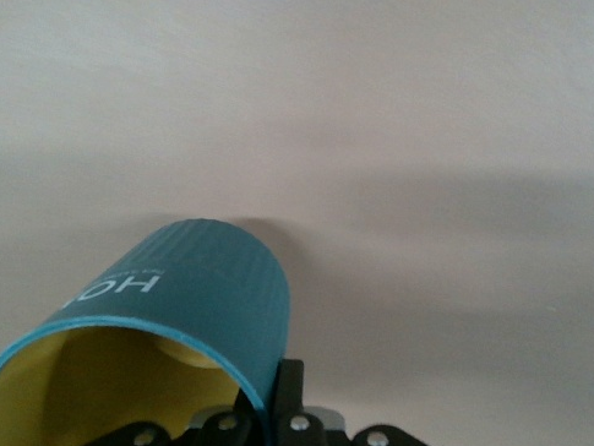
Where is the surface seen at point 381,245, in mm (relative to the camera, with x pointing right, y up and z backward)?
(44, -12, -245)

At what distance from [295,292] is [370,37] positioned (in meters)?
0.133

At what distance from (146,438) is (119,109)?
0.171 metres

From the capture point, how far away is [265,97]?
0.230 metres

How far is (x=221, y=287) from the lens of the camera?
0.150 meters

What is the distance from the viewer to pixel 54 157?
242 mm

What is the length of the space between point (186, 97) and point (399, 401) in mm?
200

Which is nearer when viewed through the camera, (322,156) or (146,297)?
(146,297)

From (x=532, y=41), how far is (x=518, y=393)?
0.188m

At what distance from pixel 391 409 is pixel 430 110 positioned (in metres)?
0.166

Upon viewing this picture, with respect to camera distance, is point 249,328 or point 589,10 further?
point 589,10

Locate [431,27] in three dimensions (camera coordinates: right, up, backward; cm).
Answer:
(6.3, 9.2, -21.8)

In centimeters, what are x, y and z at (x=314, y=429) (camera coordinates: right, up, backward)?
(0.4, -5.0, -11.6)

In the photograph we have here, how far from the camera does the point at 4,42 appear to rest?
0.752 feet

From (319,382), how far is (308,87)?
0.160 meters

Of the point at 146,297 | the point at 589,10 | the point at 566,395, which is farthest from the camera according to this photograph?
the point at 566,395

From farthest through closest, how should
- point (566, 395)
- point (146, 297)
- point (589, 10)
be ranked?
point (566, 395), point (589, 10), point (146, 297)

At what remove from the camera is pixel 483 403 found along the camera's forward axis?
26.5cm

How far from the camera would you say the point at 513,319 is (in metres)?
0.252

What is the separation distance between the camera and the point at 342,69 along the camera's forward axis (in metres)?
0.225

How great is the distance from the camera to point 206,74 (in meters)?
0.228

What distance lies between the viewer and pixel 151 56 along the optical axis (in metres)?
0.228

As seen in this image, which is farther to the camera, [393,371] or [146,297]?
[393,371]
